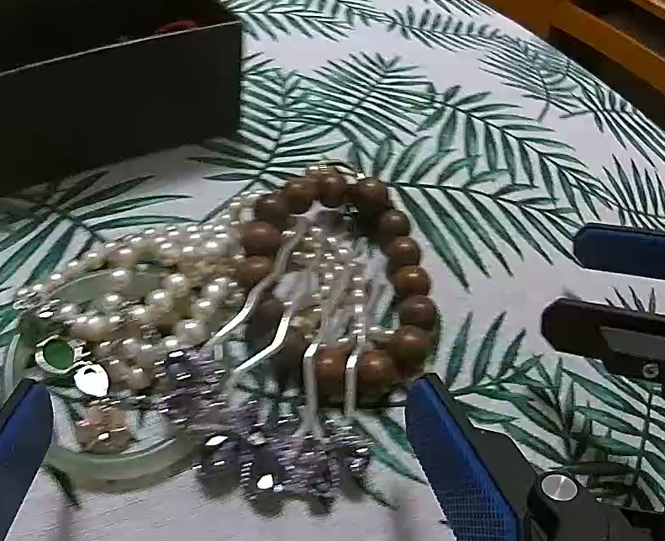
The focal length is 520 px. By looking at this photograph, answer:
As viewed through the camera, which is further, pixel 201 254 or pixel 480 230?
pixel 480 230

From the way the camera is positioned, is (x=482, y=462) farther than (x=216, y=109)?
No

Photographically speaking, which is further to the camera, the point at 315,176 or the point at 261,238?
the point at 315,176

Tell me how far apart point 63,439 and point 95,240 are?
80mm

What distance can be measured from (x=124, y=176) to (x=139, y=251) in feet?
0.201

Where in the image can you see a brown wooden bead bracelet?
[400,262]

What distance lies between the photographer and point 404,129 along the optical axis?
25.3 cm

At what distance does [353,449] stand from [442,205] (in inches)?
4.68

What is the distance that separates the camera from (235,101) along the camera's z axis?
0.217 meters

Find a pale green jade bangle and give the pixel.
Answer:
(105, 464)

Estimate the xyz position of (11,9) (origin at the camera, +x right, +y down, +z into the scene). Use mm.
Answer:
(-175, -148, 222)

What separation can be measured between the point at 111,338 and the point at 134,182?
0.274 ft

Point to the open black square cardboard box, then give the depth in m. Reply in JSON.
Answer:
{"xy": [97, 94], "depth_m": 0.177}

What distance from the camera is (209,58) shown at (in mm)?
194

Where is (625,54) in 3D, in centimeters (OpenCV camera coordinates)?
(69.4, -46.7, 97.2)

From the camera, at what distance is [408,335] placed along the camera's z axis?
15.7 cm

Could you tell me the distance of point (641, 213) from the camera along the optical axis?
0.245m

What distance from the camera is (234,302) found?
15.9 cm

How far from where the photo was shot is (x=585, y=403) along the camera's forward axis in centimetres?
16.7

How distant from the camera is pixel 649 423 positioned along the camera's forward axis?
16.4 centimetres
